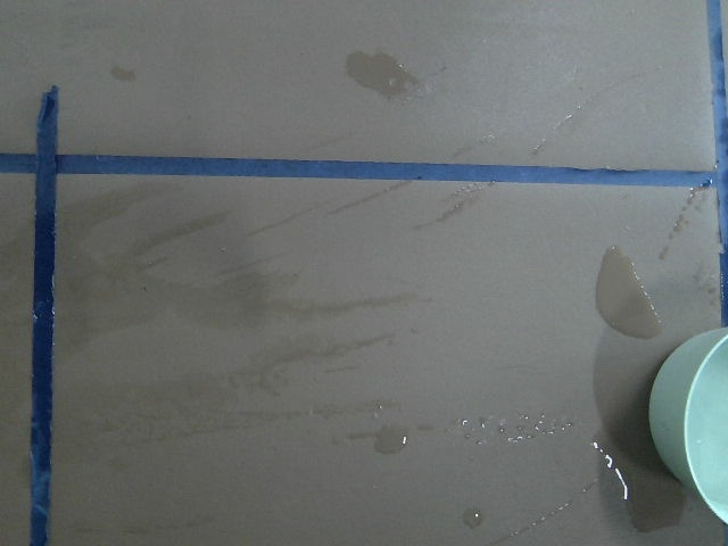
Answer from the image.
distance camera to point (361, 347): 0.296 m
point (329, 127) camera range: 0.298 m
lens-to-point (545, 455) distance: 0.309 m
